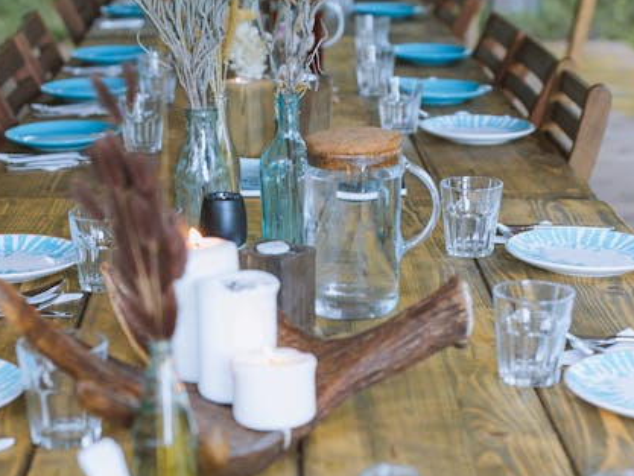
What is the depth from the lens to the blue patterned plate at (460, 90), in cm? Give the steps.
Edge pixels: (422, 90), (490, 90)
True span across the view ≈ 17.6 cm
Apparent span = 490 - 422 = 68 px
Focal length ≈ 1620 px
Depth = focal length × true span / apparent span = 1620 × 17.6 / 68 = 419.3 cm
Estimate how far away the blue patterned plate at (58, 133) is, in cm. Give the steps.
Edge pixels: (4, 135), (109, 131)
True span across the view ≈ 23.3 cm
Apparent span = √((109 - 4)² + (135 - 131)²) = 105 px
Depth = focal length × true span / apparent span = 1620 × 23.3 / 105 = 359.5 cm
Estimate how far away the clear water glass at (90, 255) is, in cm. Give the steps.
Edge pixels: (80, 207), (92, 293)
True span across the view ≈ 13.1 cm
Apparent span = √((92 - 80)² + (293 - 207)²) = 87 px
Depth = focal length × true span / apparent span = 1620 × 13.1 / 87 = 243.9 cm
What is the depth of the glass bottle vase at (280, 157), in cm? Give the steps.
Edge pixels: (286, 90), (280, 241)
True span across the view ≈ 23.4 cm
Apparent span = √((286 - 280)² + (241 - 90)²) = 151 px
Depth = focal length × true span / apparent span = 1620 × 23.4 / 151 = 251.0 cm
